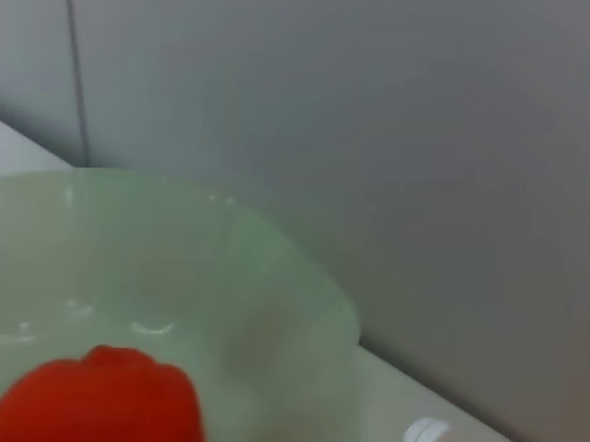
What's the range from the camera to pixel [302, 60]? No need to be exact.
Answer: Its depth is about 0.37 m.
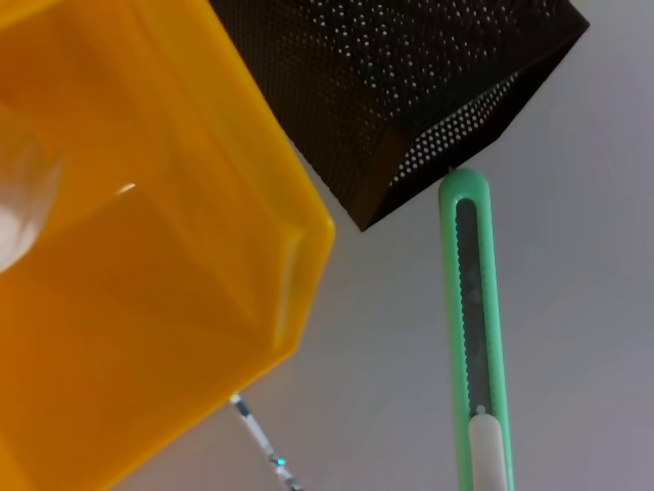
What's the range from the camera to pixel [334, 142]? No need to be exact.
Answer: Its depth is about 0.21 m.
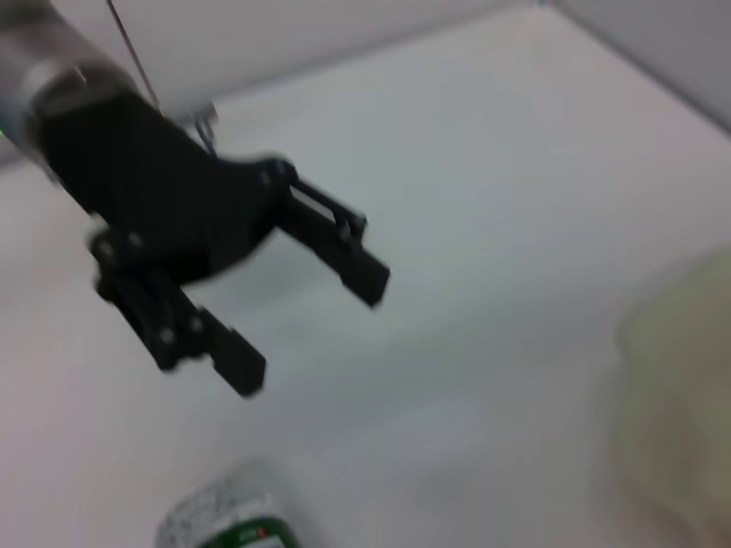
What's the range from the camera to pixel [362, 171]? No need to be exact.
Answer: Its depth is about 0.55 m.
